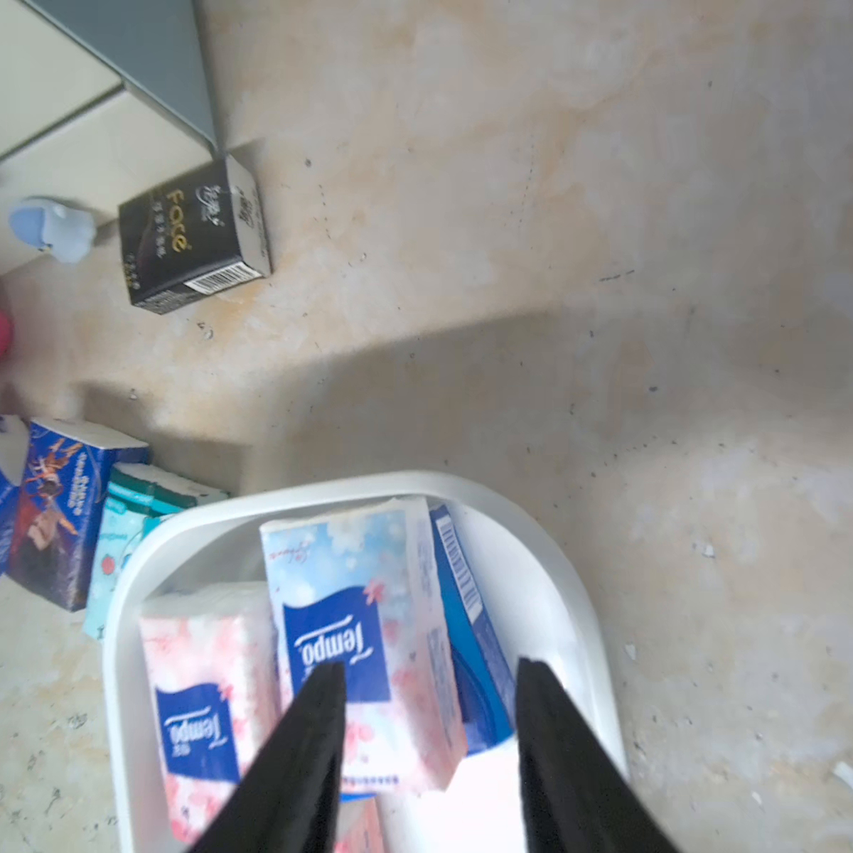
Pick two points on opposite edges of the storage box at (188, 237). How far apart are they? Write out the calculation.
Real size ≈ 6.6 cm
Edge pixels: (123, 262), (261, 211)
Size in the image = √((261 - 123)² + (262 - 211)²) = 147 px
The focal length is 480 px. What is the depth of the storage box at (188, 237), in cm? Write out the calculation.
Depth = focal length × real size / size in the image = 480 × 6.6 / 147 = 21.6 cm
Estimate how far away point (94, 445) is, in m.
0.215
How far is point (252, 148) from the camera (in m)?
0.226
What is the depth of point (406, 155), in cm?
20.2
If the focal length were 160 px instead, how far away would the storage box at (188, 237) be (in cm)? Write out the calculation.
Depth = focal length × real size / size in the image = 160 × 6.6 / 147 = 7.2 cm
